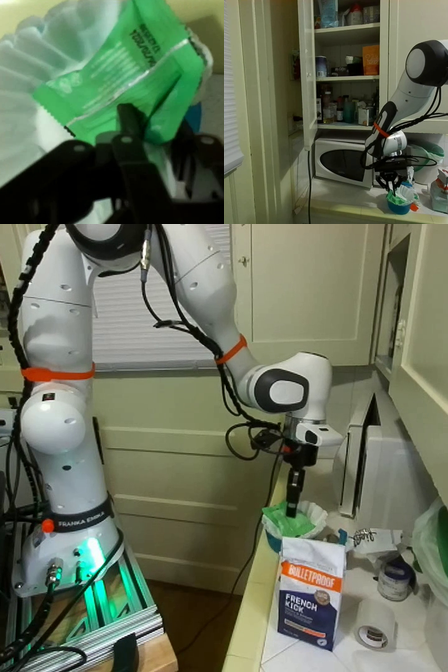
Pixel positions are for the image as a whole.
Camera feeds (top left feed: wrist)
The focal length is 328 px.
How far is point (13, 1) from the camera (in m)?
0.23
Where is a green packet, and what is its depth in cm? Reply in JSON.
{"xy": [128, 69], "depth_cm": 15.9}
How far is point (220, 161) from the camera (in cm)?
11.1
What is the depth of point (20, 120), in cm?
20.0
